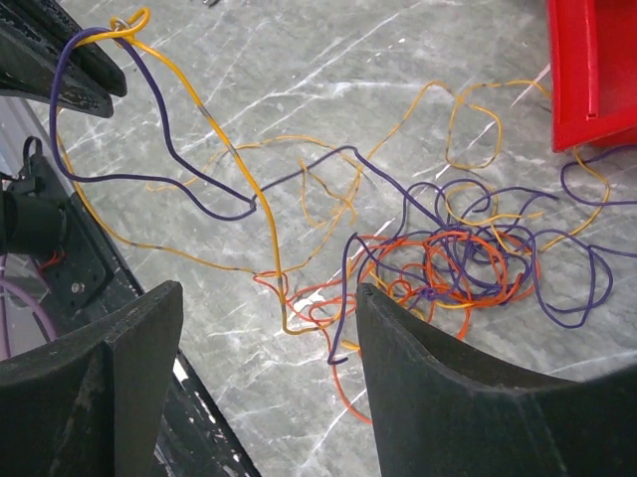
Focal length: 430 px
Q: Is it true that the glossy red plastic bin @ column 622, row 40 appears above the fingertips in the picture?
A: Yes.
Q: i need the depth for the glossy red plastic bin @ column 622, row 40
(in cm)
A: About 27.9 centimeters.
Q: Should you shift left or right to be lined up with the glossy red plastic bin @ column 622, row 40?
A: Right.
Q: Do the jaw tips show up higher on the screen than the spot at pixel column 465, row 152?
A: No.
